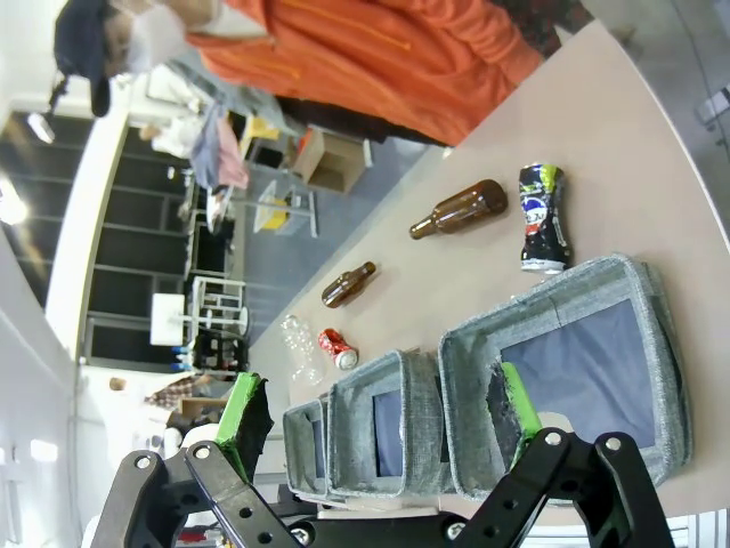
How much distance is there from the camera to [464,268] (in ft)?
2.084

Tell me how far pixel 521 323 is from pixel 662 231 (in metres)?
0.215

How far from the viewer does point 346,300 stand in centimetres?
98.3

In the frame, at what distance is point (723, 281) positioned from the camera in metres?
0.291

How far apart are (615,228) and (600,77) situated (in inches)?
7.94

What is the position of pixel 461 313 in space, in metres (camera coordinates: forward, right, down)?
(0.631, 0.148, 0.048)

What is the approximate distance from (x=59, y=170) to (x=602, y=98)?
6345 mm

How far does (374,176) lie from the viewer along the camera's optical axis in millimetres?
2665

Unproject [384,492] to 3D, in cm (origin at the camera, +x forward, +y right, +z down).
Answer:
(63.6, 3.3, 35.2)

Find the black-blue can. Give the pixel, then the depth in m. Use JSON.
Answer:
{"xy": [545, 217], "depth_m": 0.456}

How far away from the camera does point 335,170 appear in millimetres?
2879

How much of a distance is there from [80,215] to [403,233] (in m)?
5.531

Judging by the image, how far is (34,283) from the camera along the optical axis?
404.7 centimetres

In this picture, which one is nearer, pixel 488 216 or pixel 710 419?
pixel 710 419

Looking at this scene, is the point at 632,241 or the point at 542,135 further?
the point at 542,135

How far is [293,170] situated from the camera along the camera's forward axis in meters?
2.981

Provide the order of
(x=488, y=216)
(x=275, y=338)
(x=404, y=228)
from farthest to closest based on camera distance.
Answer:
(x=275, y=338)
(x=404, y=228)
(x=488, y=216)

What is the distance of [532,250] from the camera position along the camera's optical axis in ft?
1.522
